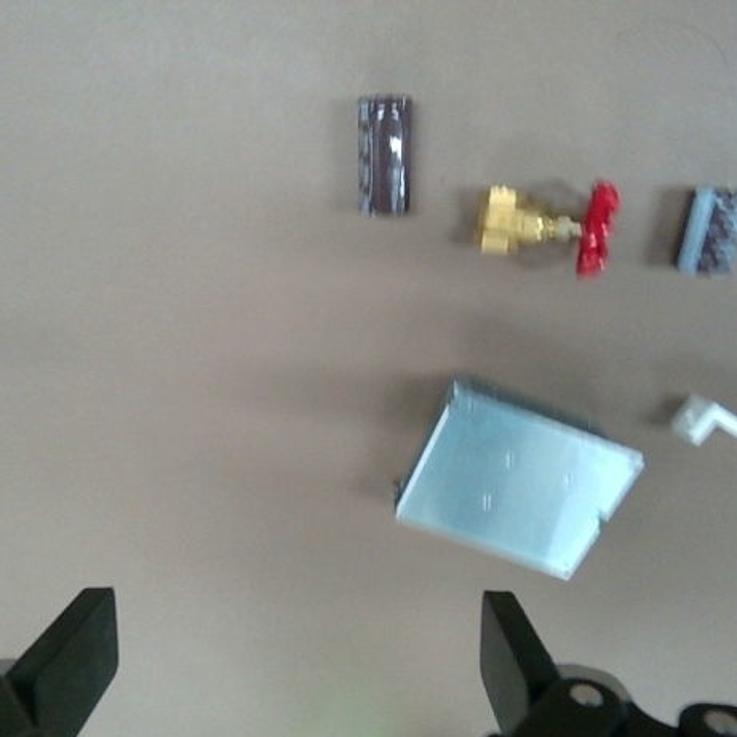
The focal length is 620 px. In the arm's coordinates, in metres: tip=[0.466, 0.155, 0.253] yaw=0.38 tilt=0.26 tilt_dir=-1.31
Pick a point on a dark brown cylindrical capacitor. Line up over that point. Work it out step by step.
Dark brown cylindrical capacitor: at (384, 115)
Where the gripper would land: (333, 350)
Error right in the picture: about 0.031 m
Error up in the picture: about 0.139 m
Picture right, in the arm's axes = (cos(yaw), sin(yaw)) = (cos(0.38), sin(0.38)) = (0.929, 0.371)
Picture up, in the arm's axes = (-sin(yaw), cos(yaw)) = (-0.371, 0.929)
Move = error right * picture right + error up * picture up = 0.031 * (0.929, 0.371) + 0.139 * (-0.371, 0.929) = (-0.023, 0.141) m
Goal = tip + move = (0.466, 0.155) + (-0.023, 0.141) = (0.443, 0.296) m
Distance to move = sqrt((-0.023)^2 + 0.141^2) = 0.143 m
Lined up before the move (within 0.02 m)? 0.143 >= 0.02, so no
